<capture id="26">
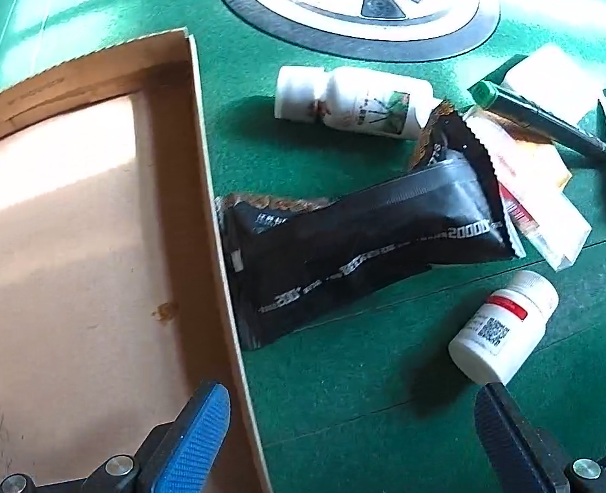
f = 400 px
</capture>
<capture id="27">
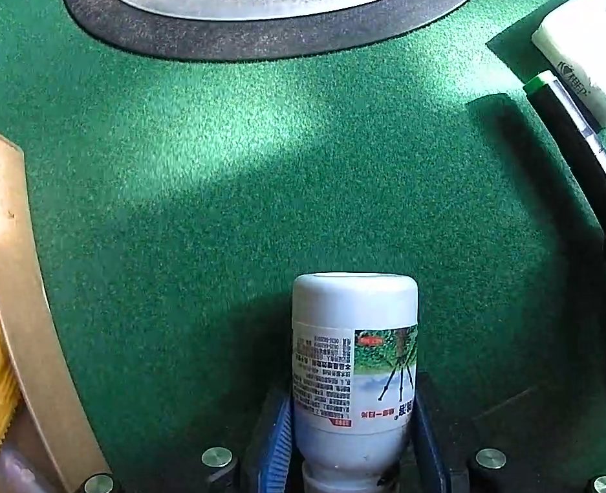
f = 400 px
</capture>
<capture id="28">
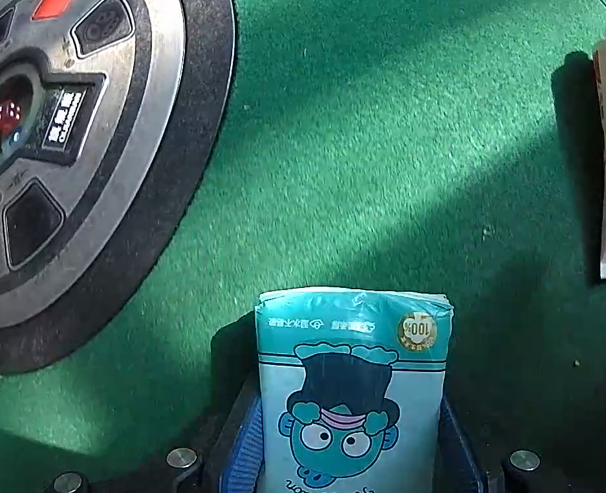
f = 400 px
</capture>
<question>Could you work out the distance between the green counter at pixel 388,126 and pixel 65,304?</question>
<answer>11.4 centimetres</answer>
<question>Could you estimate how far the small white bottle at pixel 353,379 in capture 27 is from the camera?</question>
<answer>8.3 centimetres</answer>
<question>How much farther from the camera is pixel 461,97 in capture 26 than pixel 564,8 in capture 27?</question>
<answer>10.1 centimetres</answer>
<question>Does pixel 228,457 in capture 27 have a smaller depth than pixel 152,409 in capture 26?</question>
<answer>Yes</answer>
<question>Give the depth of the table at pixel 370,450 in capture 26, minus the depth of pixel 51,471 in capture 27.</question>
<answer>6.0 centimetres</answer>
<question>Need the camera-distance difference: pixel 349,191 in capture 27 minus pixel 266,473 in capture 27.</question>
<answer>5.0 centimetres</answer>
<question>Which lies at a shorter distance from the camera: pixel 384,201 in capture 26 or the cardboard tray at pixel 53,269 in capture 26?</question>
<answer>Pixel 384,201 in capture 26</answer>
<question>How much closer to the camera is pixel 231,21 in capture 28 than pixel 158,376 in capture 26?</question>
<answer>4.7 centimetres</answer>
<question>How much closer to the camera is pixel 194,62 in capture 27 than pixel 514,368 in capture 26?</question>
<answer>2.7 centimetres</answer>
